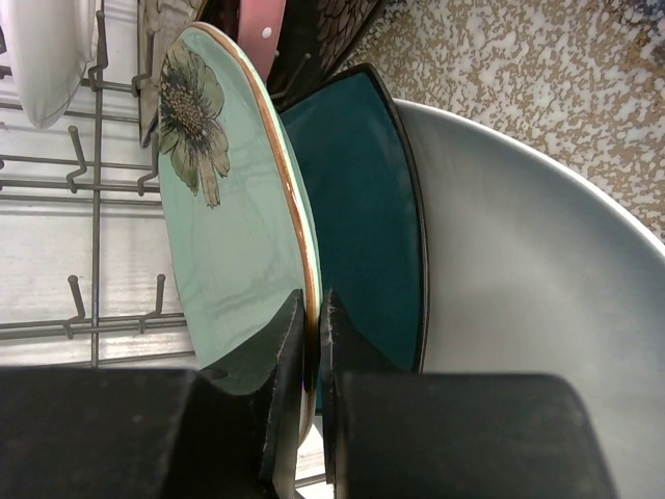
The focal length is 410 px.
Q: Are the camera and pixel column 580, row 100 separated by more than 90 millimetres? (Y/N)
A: Y.
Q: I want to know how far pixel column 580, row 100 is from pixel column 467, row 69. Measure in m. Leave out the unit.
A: 0.068
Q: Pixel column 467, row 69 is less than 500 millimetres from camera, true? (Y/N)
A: Y.
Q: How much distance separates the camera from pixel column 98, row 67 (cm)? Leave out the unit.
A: 32.0
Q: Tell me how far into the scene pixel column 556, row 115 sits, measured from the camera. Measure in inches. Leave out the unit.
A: 7.9
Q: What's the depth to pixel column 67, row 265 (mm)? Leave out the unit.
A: 301
